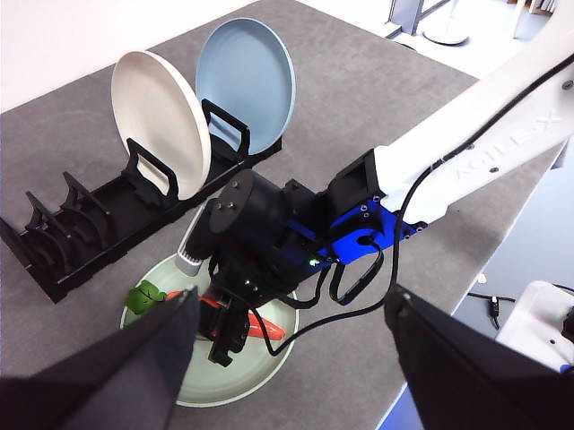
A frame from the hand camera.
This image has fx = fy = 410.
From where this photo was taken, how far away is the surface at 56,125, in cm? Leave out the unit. 71.7
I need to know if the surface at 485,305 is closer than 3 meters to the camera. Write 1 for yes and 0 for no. 1
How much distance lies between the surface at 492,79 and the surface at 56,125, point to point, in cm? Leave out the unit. 70.9
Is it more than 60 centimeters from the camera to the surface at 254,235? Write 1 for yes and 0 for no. 0
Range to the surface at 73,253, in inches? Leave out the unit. 20.5
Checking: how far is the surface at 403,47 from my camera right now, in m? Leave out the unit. 0.942
